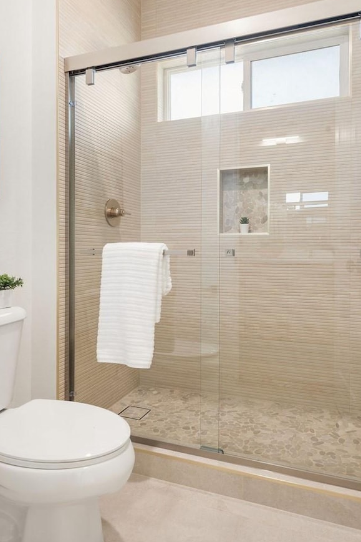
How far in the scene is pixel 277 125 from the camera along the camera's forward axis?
5.13 feet

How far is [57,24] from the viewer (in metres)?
1.66

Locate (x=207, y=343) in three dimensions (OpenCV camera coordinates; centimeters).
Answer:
(12, 33, 163)

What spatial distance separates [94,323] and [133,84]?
1156 millimetres

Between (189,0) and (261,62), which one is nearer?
(261,62)

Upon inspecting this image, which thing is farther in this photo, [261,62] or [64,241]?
[64,241]

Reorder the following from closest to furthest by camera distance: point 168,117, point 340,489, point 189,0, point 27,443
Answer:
point 27,443, point 340,489, point 168,117, point 189,0

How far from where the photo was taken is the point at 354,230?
4.62ft

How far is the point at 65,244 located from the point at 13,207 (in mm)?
287

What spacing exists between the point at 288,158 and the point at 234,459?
1315mm

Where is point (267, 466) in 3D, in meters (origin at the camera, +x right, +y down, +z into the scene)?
(0.36, 0.79, 1.48)

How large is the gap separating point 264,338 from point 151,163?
97cm

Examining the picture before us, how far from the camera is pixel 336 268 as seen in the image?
1.46 m

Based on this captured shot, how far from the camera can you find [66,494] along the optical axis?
97 cm

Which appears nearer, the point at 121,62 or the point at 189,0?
the point at 121,62

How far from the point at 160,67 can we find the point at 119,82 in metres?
0.22

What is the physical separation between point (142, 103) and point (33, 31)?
2.06ft

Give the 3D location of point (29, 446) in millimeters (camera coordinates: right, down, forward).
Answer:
(-421, 489, 1026)

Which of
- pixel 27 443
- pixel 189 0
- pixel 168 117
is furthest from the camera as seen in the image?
pixel 189 0

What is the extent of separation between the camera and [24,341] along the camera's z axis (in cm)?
174

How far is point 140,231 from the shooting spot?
5.49 feet

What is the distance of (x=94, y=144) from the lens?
176cm

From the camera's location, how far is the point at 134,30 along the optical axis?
2423mm
